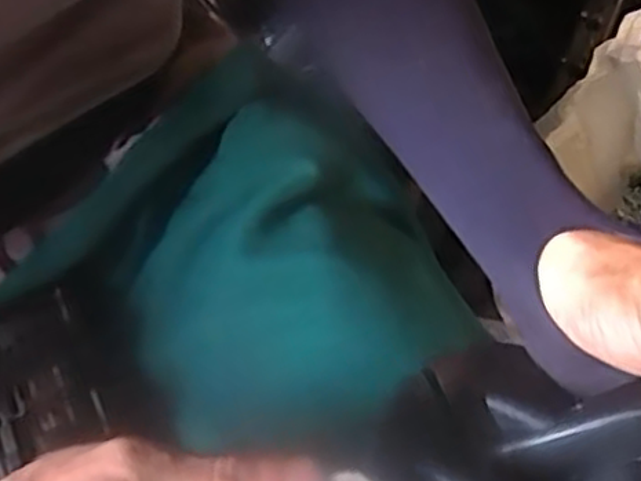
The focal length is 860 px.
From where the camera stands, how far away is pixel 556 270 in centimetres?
30.0

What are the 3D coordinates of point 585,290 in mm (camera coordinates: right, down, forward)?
(90, 17, 284)

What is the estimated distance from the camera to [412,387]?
0.314 m

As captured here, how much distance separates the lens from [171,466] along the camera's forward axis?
0.280m

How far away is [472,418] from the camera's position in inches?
12.33

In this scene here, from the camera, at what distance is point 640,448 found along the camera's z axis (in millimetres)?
272

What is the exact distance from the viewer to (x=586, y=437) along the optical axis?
28.7cm

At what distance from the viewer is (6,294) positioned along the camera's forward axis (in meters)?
0.423

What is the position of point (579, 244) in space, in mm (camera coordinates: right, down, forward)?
(92, 2, 296)

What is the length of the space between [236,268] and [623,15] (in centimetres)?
53.5

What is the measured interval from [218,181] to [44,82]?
92mm

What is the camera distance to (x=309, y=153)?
0.435 m

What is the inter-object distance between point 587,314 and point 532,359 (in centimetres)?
4.6

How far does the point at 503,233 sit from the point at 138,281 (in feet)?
0.629

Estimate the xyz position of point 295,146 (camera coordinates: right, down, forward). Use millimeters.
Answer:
(-11, -48, 439)

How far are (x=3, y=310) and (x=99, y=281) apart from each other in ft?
0.138

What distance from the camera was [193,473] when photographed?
0.922 ft
